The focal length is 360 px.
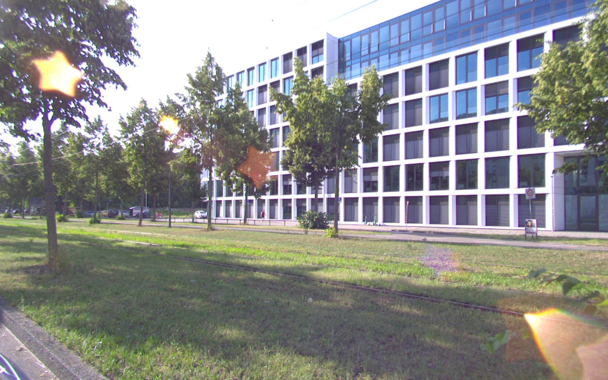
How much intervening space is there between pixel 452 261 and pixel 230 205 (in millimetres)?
52419

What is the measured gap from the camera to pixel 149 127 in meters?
29.9

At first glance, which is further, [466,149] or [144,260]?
[466,149]

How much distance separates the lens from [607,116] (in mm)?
9758

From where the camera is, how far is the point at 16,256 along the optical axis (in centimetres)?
1015

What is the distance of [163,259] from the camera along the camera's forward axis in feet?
34.3

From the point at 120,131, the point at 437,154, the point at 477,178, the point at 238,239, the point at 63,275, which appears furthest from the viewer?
the point at 437,154

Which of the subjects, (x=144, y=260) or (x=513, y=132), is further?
(x=513, y=132)

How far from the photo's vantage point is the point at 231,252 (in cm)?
1189

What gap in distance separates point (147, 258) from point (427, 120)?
33.9m

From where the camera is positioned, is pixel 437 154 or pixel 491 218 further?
pixel 437 154

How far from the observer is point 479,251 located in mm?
11571

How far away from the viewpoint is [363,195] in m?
42.6

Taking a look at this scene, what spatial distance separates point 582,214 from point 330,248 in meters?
28.7

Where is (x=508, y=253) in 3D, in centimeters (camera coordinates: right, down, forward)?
(636, 194, 1122)

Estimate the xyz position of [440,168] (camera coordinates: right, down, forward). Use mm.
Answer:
(13996, -2124, 37051)

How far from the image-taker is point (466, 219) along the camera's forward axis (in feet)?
115

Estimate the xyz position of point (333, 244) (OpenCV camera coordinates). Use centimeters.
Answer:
(119, 220, 1476)

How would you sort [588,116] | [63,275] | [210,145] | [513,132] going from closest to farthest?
[63,275], [588,116], [210,145], [513,132]

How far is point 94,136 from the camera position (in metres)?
35.4

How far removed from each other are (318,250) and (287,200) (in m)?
38.4

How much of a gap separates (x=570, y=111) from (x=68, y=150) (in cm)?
3958

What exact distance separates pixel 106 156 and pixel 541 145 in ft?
132
